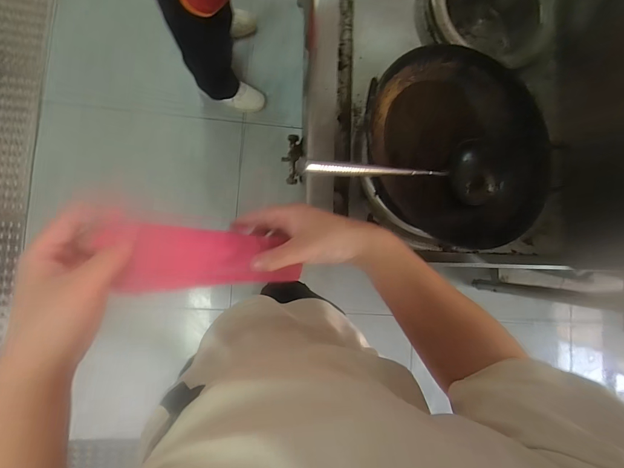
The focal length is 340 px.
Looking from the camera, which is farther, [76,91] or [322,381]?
[76,91]

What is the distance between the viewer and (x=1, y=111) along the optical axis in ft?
4.49

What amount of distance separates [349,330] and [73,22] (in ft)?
5.58

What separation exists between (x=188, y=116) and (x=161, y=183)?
1.031 feet

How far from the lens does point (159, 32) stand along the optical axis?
4.422ft

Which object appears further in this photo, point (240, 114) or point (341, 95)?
point (240, 114)

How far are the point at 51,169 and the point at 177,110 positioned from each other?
21.65 inches

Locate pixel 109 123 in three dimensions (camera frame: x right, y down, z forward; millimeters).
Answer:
(-834, -456, 1394)

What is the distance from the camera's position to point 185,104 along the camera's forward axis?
1.43m

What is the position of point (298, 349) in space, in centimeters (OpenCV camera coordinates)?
(-1.5, 12.6, 37.0)

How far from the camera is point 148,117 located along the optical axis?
142.5 centimetres

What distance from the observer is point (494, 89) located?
71.5cm

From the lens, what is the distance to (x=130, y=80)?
1.39 metres

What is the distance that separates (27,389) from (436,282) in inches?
14.98

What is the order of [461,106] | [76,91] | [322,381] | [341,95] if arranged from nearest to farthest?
[322,381]
[461,106]
[341,95]
[76,91]

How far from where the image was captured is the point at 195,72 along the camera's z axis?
1.25 metres

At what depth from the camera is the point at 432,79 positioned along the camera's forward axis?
68.0 cm

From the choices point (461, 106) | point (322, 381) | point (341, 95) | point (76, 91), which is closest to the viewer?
point (322, 381)

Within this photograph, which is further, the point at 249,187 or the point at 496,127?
the point at 249,187

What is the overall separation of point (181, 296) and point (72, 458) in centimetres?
63.6

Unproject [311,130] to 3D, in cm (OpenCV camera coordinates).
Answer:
(-0.2, -21.2, 69.8)

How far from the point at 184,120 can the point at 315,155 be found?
98.8 centimetres

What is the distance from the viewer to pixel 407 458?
0.684 ft
